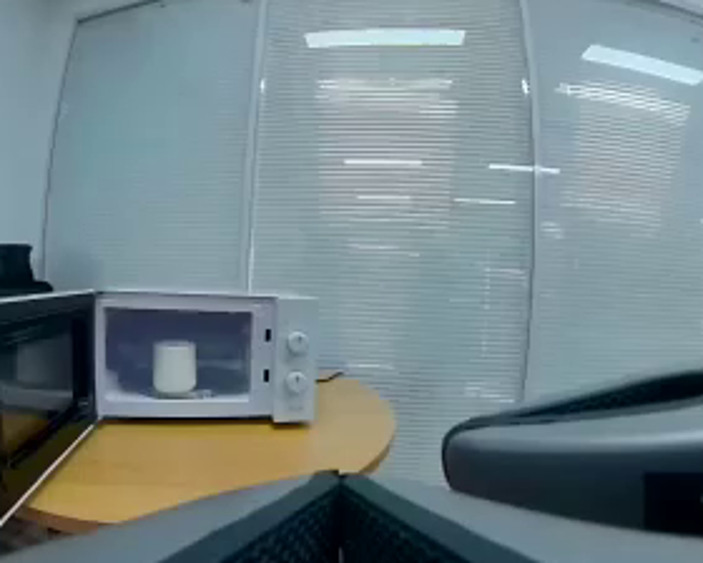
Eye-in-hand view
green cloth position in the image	No green cloth visible.
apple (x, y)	Not in view.
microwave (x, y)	(197, 363)
